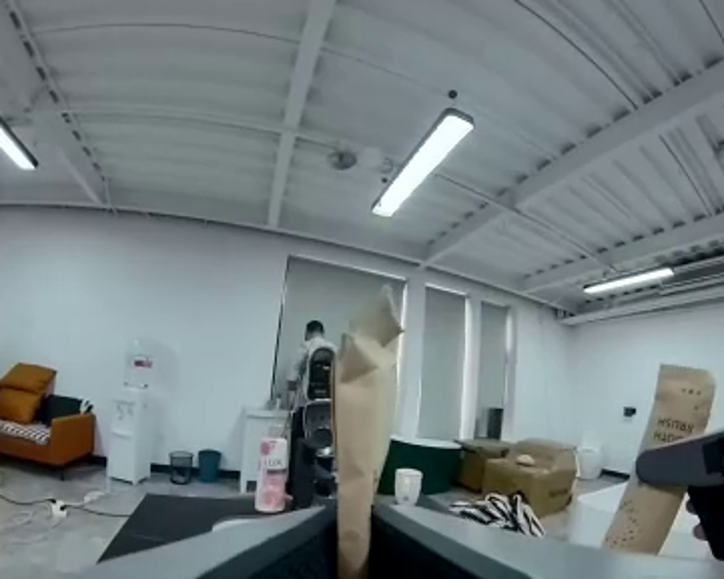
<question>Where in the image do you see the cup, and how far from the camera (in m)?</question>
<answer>(408, 485), 0.7 m</answer>
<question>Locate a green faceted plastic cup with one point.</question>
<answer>I don't see a green faceted plastic cup.</answer>
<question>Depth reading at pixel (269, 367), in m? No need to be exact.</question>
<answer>It's roughly 3.1 m from the lens.</answer>
